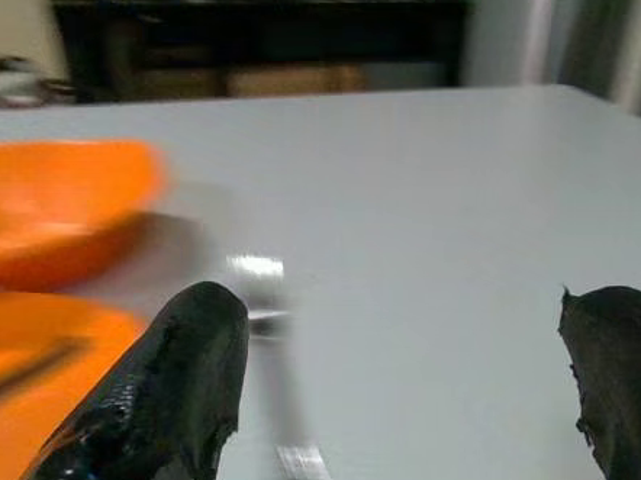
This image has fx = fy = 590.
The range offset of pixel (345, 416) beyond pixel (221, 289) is 0.168 m.
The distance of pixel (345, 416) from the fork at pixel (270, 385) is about 0.042 m.
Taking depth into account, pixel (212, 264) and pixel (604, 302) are 0.318 m apart.
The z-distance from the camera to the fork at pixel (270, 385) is 0.284 m.
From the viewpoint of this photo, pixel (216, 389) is 0.082 m away.
